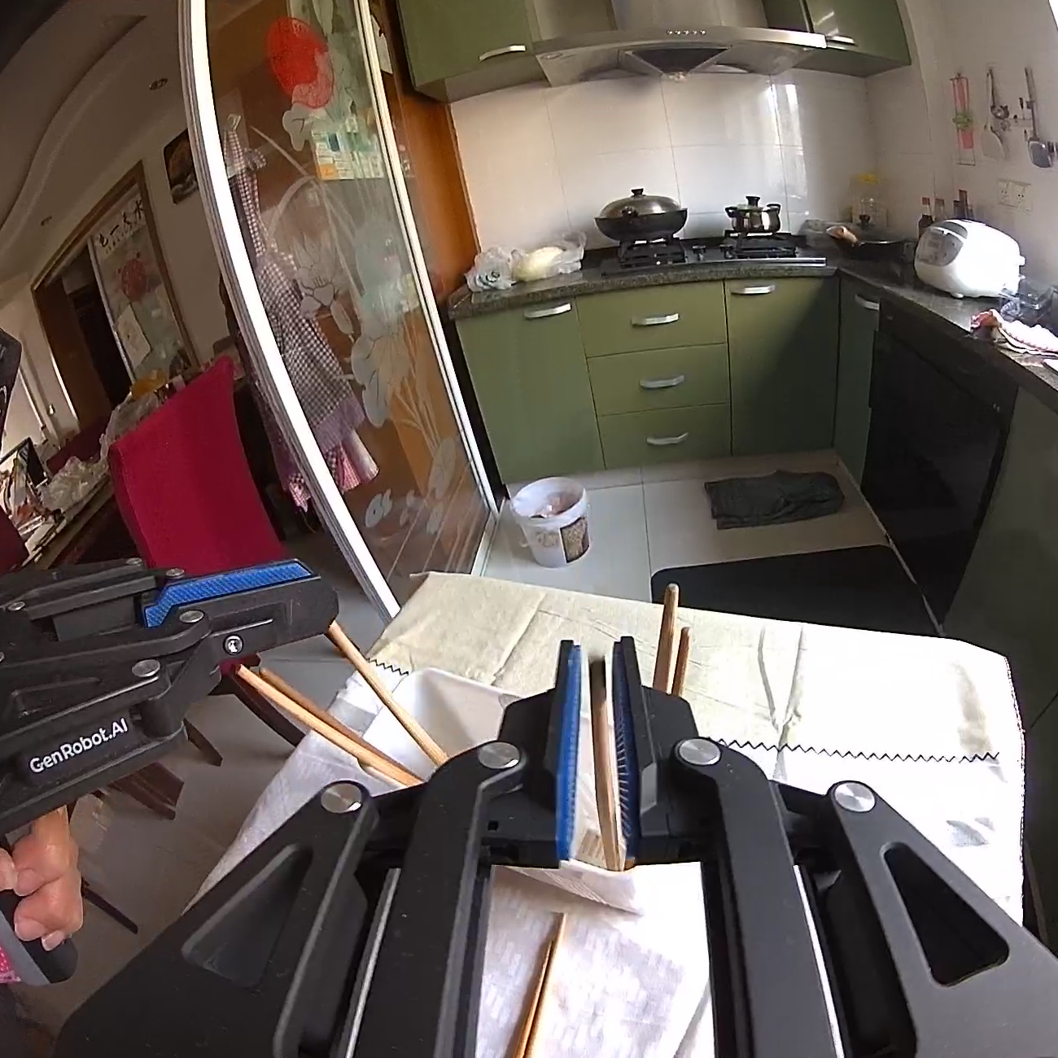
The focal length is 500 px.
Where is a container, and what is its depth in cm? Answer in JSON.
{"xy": [560, 541], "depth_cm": 155.7}
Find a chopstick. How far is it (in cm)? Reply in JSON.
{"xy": [334, 732], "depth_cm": 17.8}
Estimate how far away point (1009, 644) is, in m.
0.740
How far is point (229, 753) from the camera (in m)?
1.173
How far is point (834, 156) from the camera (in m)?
1.435
